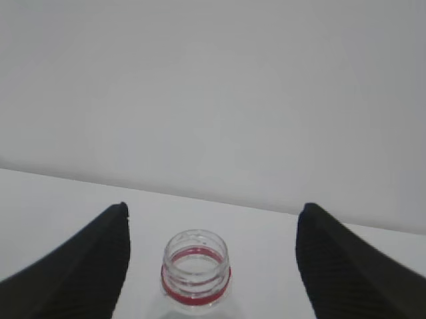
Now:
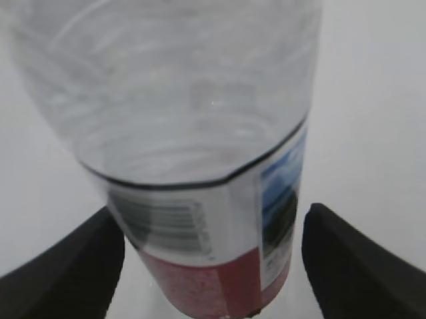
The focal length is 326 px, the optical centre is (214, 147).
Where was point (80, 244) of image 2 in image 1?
on the gripper
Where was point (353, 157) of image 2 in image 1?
out of view
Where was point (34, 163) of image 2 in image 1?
out of view
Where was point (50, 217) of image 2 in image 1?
out of view
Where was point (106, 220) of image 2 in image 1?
on the gripper
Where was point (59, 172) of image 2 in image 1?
out of view
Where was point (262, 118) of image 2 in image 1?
out of view
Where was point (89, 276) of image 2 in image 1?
on the gripper
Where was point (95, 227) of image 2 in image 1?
on the gripper
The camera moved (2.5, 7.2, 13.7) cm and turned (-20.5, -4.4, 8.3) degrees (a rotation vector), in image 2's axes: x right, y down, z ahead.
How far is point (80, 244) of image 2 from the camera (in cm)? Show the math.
Same point in image 1: it moves with the camera, so can't triangulate
Depth by eye ~ 8.8 cm
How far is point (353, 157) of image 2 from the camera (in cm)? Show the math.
Same point in image 1: out of view, so can't triangulate
Depth by eye ~ 21.0 cm
